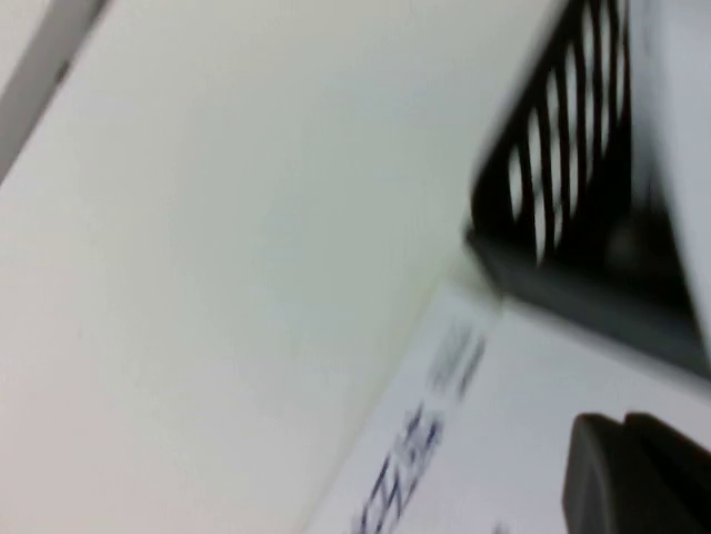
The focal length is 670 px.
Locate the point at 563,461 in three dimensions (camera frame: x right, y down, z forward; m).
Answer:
(0.067, 0.058, 0.217)

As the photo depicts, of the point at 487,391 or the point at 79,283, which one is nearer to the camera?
the point at 487,391

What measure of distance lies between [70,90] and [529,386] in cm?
40.7

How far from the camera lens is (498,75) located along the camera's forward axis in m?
0.328

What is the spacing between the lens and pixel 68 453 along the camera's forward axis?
14.29 inches

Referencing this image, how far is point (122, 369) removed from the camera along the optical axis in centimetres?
36.8

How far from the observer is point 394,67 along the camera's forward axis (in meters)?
0.360

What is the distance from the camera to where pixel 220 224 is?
1.234 ft

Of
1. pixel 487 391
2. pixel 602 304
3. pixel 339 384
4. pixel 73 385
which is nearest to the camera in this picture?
pixel 602 304

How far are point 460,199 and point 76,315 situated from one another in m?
0.238

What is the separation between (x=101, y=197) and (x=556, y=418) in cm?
32.2

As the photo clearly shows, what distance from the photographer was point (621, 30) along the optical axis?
0.233 metres

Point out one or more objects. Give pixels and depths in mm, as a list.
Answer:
- stand (579, 167): 247 mm

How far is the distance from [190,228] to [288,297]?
3.40 inches

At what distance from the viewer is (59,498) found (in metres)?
0.354

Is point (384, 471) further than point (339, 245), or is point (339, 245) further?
point (339, 245)

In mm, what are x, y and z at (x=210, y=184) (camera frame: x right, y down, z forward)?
(-83, -56, 391)

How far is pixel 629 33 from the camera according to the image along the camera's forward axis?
23.5 centimetres
